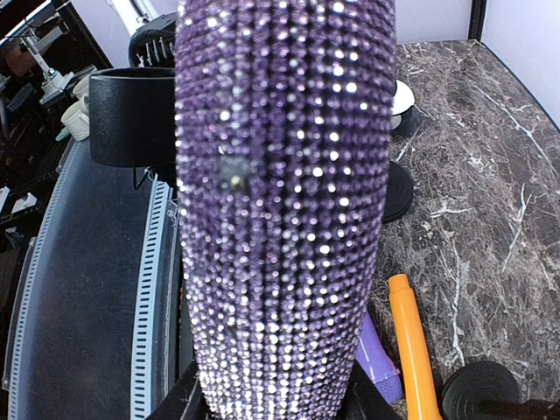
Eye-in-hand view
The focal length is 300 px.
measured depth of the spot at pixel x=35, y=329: 45.7 centimetres
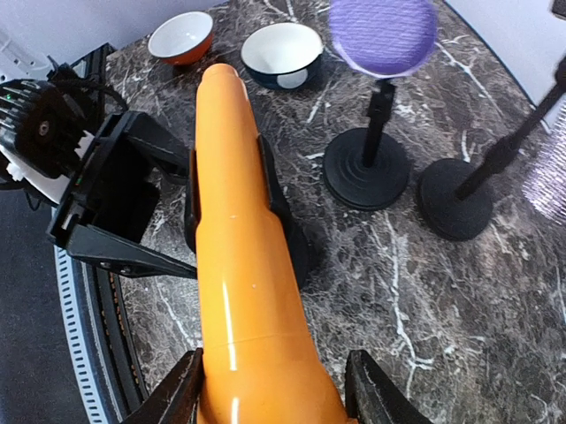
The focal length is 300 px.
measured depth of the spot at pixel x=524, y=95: 36.8 centimetres
